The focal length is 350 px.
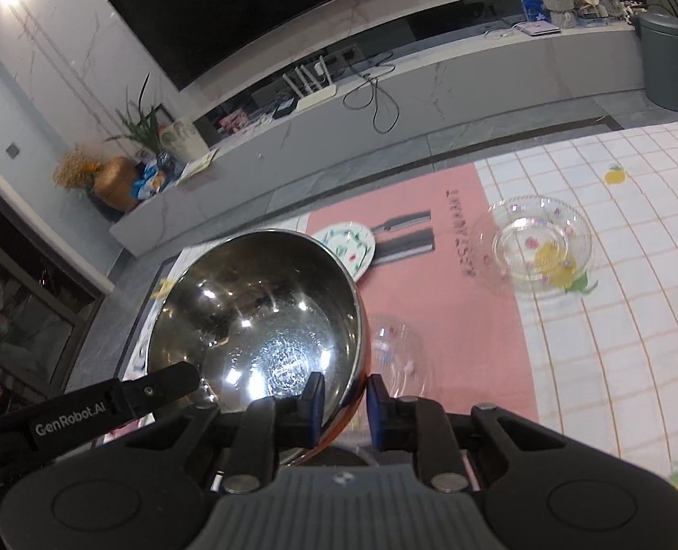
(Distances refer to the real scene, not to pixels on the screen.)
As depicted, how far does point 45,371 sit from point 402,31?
9.492 ft

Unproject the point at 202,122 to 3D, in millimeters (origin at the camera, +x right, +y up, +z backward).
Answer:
(-751, 849, -1727)

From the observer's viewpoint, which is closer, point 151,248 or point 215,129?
point 215,129

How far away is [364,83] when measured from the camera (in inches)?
50.88

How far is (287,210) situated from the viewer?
1.526 meters

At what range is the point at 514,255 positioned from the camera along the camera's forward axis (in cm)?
36.7

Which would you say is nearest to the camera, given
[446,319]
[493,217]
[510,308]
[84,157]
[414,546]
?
[414,546]

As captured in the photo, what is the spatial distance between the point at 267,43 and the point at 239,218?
0.884 metres

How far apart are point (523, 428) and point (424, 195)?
18.55 inches

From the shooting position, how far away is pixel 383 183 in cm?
132.6

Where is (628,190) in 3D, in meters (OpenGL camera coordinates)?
(0.371, 0.117, -0.335)

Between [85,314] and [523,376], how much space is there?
9.164 ft

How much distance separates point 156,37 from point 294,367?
178.9 centimetres

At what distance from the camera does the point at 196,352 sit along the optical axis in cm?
19.0

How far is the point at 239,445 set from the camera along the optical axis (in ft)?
0.223

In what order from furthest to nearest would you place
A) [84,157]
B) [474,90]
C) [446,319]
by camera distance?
[84,157], [474,90], [446,319]

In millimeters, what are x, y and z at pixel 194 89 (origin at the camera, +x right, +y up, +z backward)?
(-751, 978, -1559)

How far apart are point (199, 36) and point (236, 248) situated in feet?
5.326

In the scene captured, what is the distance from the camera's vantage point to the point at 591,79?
1.038 metres

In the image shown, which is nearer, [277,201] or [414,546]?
[414,546]

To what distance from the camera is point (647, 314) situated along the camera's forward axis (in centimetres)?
24.5

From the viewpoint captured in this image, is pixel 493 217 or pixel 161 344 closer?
pixel 161 344

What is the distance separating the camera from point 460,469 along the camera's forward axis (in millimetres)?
58
